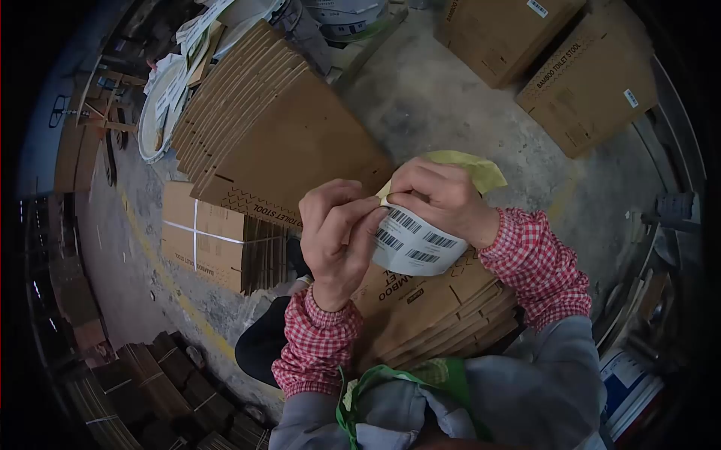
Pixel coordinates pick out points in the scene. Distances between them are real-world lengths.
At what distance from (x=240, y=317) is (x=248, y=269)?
18.05 inches

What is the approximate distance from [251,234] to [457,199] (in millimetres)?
631

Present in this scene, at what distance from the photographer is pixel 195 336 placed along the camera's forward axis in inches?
40.33

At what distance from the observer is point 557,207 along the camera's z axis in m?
0.637

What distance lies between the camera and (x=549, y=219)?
65.0 cm

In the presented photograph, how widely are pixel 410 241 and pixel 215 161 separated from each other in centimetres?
37.1

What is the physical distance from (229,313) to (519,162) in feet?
4.607

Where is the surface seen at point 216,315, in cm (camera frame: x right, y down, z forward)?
(-78.7, 43.9, 96.0)

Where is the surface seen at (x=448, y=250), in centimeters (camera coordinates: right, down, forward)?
(10.0, 2.4, 27.0)

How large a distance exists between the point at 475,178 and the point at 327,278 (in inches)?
12.69

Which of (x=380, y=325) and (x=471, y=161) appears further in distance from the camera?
(x=380, y=325)

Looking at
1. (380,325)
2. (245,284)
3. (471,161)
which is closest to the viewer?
(471,161)

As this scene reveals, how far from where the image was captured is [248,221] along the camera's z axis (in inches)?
24.17

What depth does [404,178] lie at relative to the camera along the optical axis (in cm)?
20.5

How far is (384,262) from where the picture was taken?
0.266m

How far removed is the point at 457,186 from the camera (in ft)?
0.612

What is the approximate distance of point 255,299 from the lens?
2.926 feet

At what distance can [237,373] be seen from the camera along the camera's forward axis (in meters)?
0.990

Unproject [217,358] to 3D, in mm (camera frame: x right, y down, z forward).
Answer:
(-899, 765, 1011)

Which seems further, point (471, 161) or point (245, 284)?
point (245, 284)

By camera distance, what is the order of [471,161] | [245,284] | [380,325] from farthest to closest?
1. [245,284]
2. [380,325]
3. [471,161]

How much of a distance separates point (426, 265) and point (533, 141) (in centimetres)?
73.8
